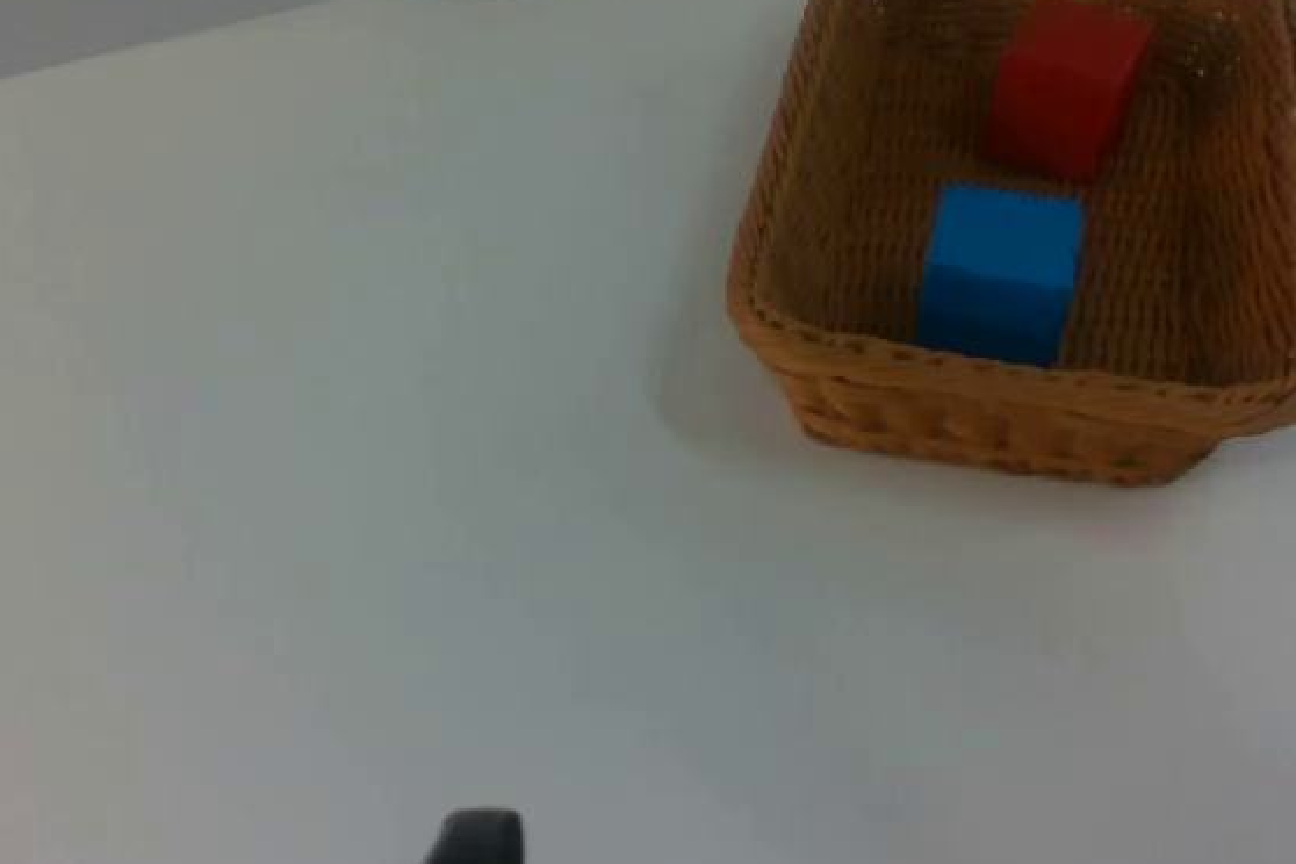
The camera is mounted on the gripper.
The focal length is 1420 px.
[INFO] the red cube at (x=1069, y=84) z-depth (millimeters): 562
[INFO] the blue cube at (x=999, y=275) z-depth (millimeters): 484
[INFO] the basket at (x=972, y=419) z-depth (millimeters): 478
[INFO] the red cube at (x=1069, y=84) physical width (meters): 0.052
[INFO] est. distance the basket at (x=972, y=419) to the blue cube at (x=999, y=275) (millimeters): 51
